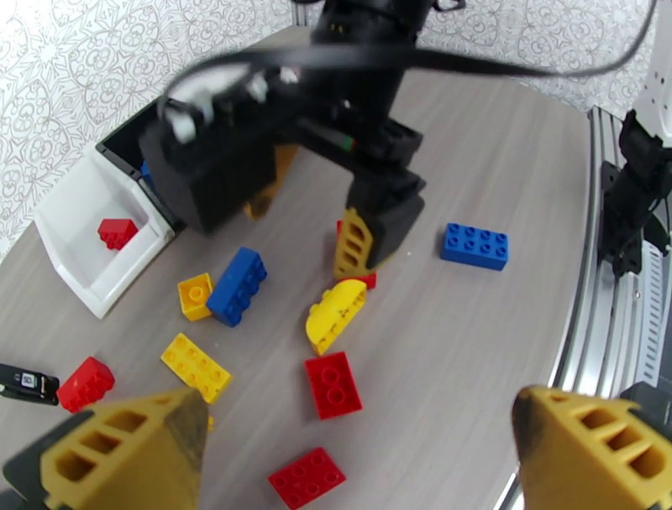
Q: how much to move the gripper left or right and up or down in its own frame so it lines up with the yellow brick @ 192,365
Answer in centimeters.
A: left by 13.6 centimeters, then down by 12.4 centimeters
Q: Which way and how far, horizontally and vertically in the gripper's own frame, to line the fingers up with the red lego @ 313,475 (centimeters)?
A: left by 3.0 centimeters, then down by 15.2 centimeters
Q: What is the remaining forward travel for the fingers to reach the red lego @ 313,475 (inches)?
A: 1.9 inches
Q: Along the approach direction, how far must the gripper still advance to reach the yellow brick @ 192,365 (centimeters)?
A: 12.4 centimeters
